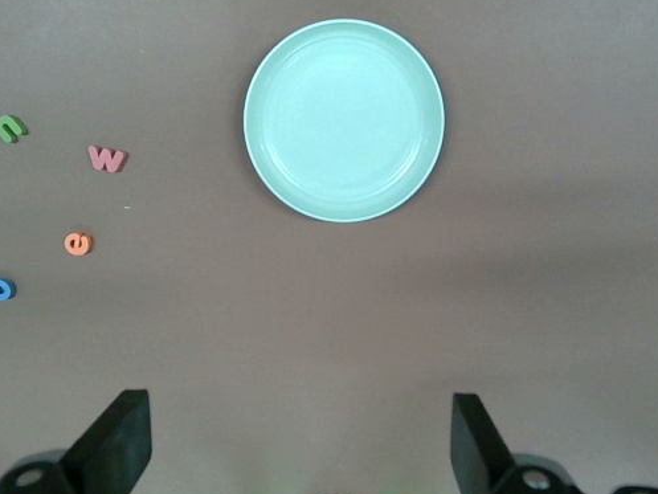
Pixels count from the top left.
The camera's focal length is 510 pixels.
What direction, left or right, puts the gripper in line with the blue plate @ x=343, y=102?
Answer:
right
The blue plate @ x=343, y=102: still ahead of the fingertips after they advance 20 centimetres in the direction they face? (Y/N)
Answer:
Y.
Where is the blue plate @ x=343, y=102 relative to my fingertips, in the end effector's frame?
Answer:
Right by 1.8 centimetres, up by 13.4 centimetres, forward by 37.4 centimetres.
